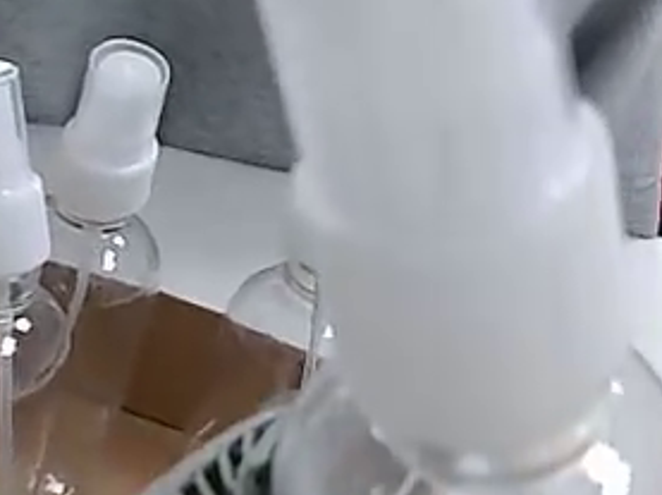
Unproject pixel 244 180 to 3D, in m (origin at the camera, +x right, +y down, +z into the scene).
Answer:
(-0.041, -0.032, 0.516)

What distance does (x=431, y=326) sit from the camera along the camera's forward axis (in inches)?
3.35

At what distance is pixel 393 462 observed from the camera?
0.10 metres

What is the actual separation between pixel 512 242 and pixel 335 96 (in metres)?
0.02

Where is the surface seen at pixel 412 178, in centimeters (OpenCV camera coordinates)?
(0.6, -0.5, 7.8)

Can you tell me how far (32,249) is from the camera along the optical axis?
0.24 metres

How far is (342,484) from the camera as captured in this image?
0.10 m

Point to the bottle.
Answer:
(457, 271)

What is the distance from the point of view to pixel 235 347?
0.31 meters

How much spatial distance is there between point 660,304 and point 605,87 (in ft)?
0.36

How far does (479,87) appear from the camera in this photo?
74 mm

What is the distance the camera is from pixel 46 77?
0.50m

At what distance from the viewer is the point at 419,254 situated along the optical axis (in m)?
0.08

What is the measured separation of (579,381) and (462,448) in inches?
0.45
